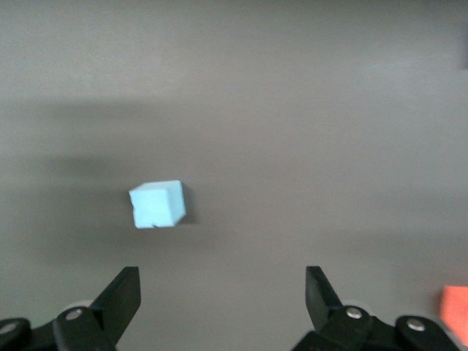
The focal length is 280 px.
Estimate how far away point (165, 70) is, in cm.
44.4
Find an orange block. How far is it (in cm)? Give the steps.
Position in the image: (455, 312)
Edge pixels: (453, 286), (453, 333)
Span in the image = 333 - 286 = 47 px
Real span ≈ 7.1 cm
Distance from the camera = focal length * real span / span in the image = 280 * 7.1 / 47 = 42.3 cm
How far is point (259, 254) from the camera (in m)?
0.489
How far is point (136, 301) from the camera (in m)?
0.150
